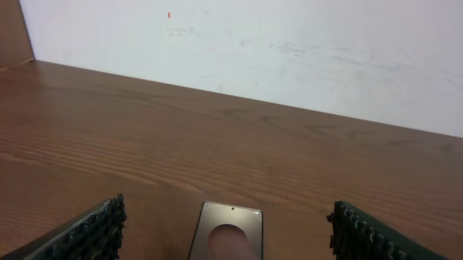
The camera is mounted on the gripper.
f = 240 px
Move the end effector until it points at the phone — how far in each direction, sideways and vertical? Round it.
You'd go 0 cm left and 16 cm down.

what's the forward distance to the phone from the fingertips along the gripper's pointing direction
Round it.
13 cm forward.

